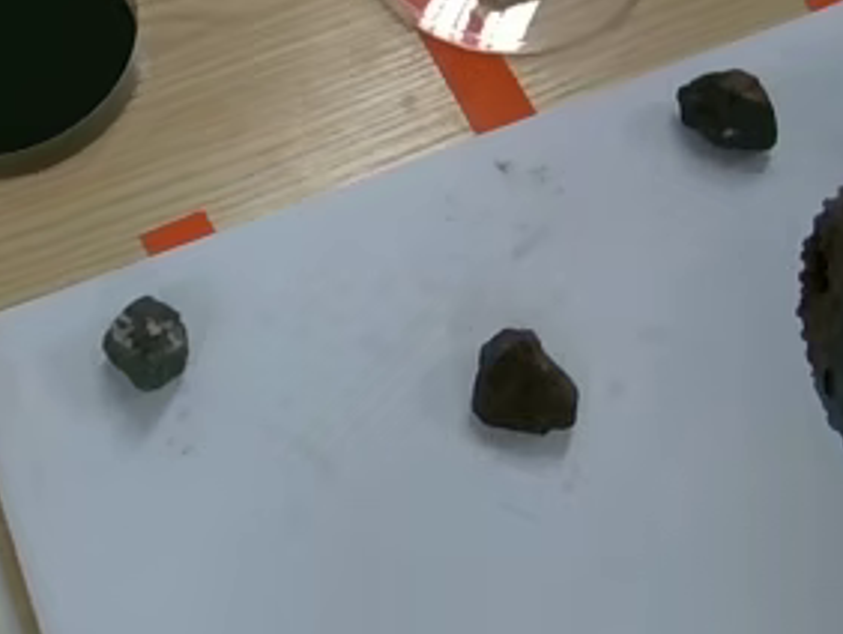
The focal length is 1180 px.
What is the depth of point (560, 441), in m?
0.304
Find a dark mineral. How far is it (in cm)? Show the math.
Position in the image: (524, 393)
Edge pixels: (526, 330), (526, 432)
Apparent size = 432 - 330 = 102 px
Real size ≈ 2.6 cm
Distance = focal length × real size / apparent size = 1180 × 2.6 / 102 = 30.1 cm
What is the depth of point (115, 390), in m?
0.312
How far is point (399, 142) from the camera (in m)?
0.346
